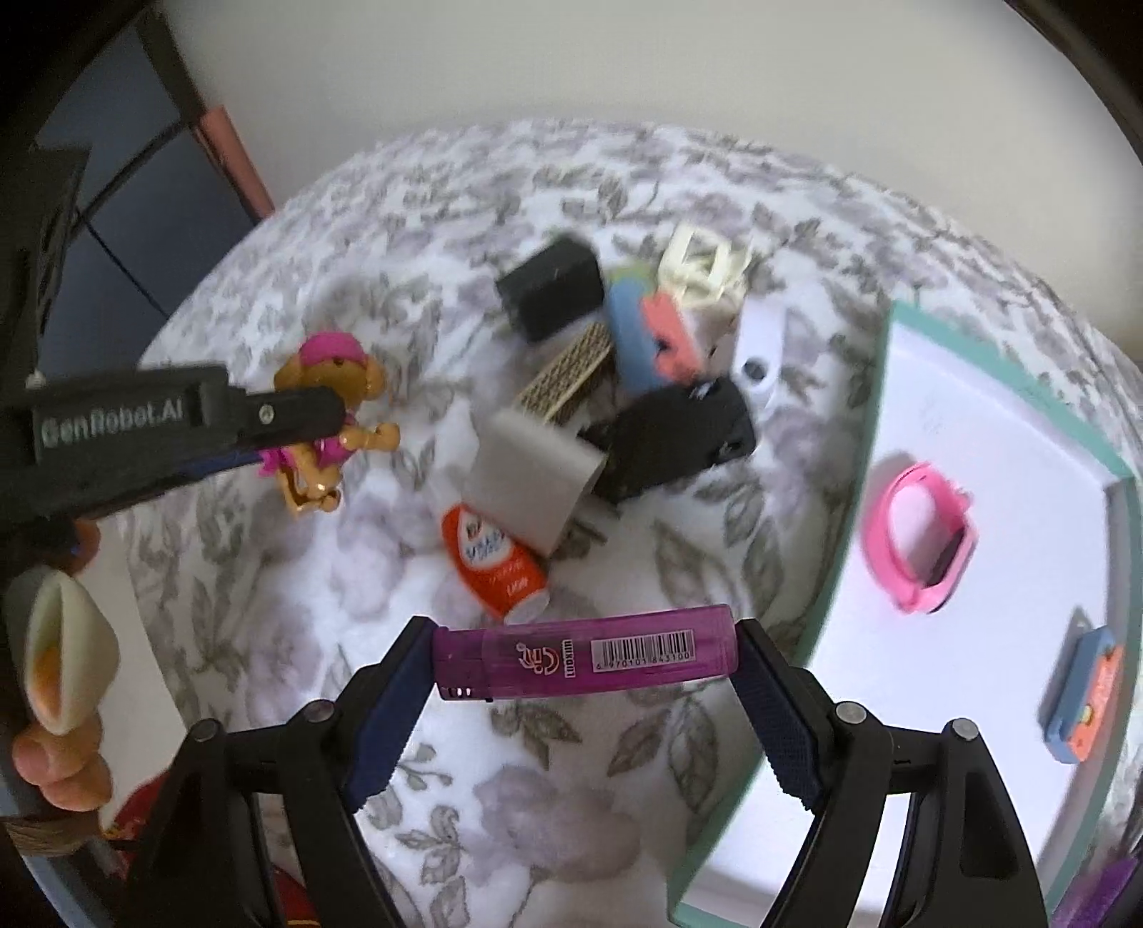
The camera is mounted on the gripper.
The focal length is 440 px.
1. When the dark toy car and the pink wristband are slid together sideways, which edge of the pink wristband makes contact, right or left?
left
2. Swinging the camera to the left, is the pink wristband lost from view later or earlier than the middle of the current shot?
earlier
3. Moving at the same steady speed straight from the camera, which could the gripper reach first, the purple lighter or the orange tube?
the purple lighter
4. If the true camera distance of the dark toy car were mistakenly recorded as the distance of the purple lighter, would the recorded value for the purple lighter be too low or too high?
too high
